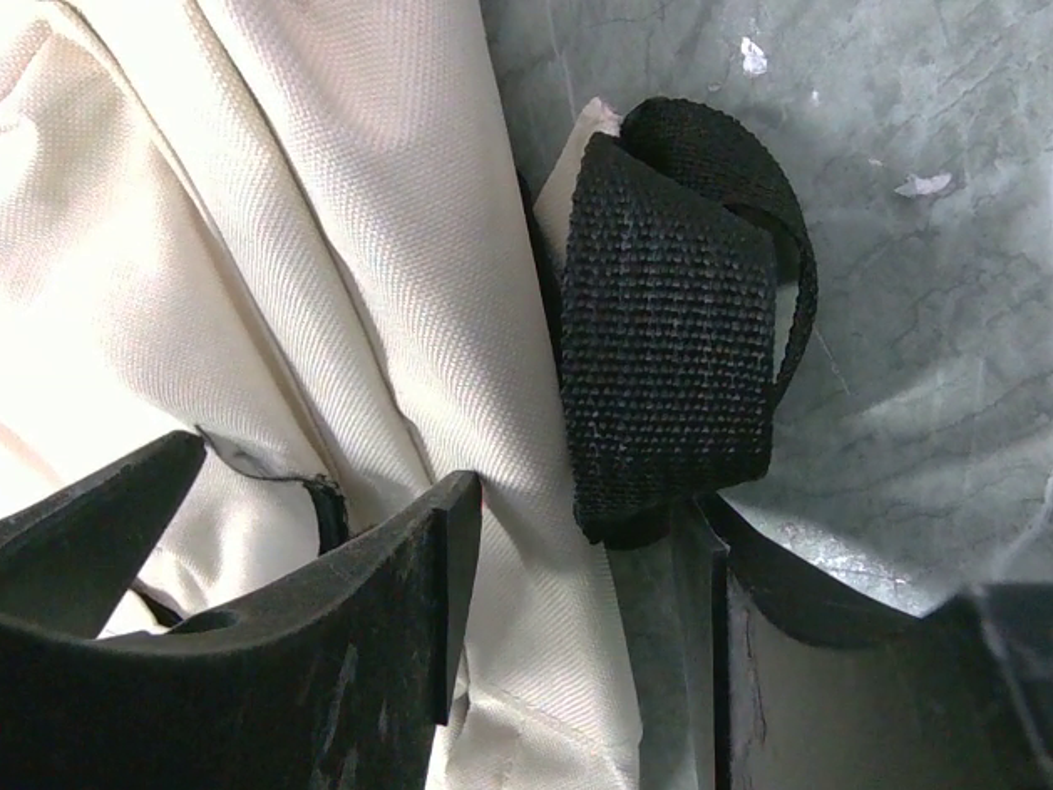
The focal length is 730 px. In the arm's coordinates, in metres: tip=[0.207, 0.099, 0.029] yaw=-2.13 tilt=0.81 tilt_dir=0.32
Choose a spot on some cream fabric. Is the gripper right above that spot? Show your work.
Cream fabric: at (203, 235)
Spot straight below the gripper: (576, 489)
Gap right in the picture ≈ -0.072 m
Gap up in the picture ≈ 0.048 m
Picture right, in the arm's axes = (cos(yaw), sin(yaw)) = (cos(-2.13), sin(-2.13)) = (-0.531, -0.848)
Picture up, in the arm's axes = (-sin(yaw), cos(yaw)) = (0.848, -0.531)
Move = gap right × picture right + gap up × picture up = -0.072 × (-0.531, -0.848) + 0.048 × (0.848, -0.531) = (0.079, 0.036) m
Target = tip + move = (0.207, 0.099) + (0.079, 0.036) = (0.286, 0.135) m
Distance to move = √(0.079² + 0.036²) = 0.087 m
Lined up (within 0.02 m)? 0.087 ≥ 0.02, so no
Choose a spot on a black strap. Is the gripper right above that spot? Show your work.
Black strap: at (687, 241)
Spot straight below the gripper: (576, 489)
Gap right in the picture ≈ 0.028 m
Gap up in the picture ≈ 0.054 m
Picture right, in the arm's axes = (cos(yaw), sin(yaw)) = (cos(-2.13), sin(-2.13)) = (-0.531, -0.848)
Picture up, in the arm's axes = (-sin(yaw), cos(yaw)) = (0.848, -0.531)
Move = gap right × picture right + gap up × picture up = 0.028 × (-0.531, -0.848) + 0.054 × (0.848, -0.531) = (0.031, -0.052) m
Target = tip + move = (0.207, 0.099) + (0.031, -0.052) = (0.238, 0.047) m
Distance to move = √(0.031² + (-0.052)²) = 0.061 m
Lined up (within 0.02 m)? 0.061 ≥ 0.02, so no
